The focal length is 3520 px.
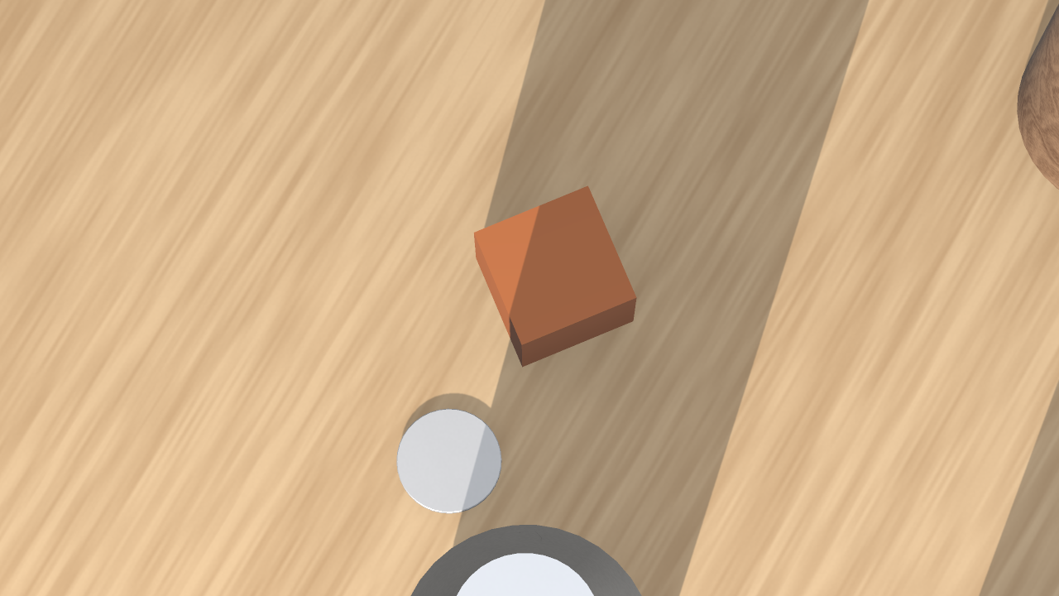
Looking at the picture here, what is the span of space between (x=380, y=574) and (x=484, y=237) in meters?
0.09

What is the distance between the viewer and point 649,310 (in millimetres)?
866

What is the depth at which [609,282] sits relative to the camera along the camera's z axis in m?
0.84

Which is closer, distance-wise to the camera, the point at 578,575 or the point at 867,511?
the point at 578,575

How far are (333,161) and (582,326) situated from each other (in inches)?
3.12

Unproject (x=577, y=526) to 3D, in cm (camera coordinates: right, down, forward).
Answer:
(1.2, 5.6, 85.5)

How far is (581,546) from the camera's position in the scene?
29.00 inches

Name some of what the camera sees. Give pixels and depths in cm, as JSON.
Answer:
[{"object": "cube", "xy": [555, 276], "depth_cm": 83.7}]

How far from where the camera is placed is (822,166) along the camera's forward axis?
0.87 metres

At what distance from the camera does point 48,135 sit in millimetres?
875

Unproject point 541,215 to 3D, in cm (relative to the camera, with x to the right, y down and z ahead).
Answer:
(0.3, -2.0, 84.0)

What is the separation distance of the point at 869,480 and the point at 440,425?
4.14 inches

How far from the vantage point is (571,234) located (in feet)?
2.75

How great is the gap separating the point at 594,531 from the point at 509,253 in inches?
2.85

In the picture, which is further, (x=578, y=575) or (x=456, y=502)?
(x=456, y=502)

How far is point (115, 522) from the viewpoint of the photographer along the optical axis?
2.808 ft

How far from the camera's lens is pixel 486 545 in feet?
2.41
